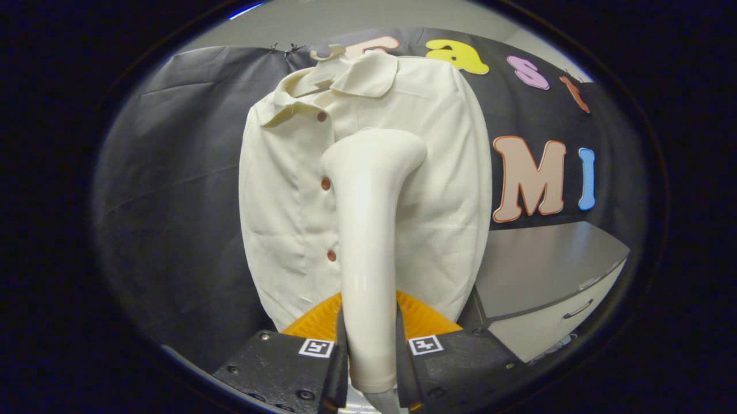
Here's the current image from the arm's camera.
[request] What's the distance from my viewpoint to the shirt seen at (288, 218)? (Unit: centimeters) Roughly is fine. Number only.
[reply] 25
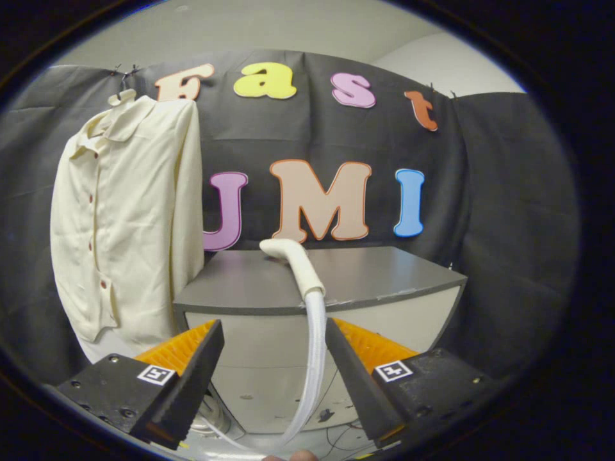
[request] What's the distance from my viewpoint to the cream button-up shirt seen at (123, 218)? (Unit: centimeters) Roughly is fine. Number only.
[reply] 24
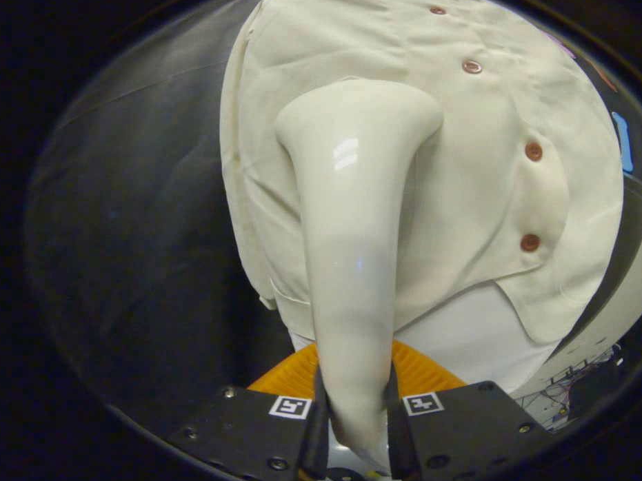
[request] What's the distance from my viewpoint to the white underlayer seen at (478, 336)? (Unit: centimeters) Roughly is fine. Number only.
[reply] 16
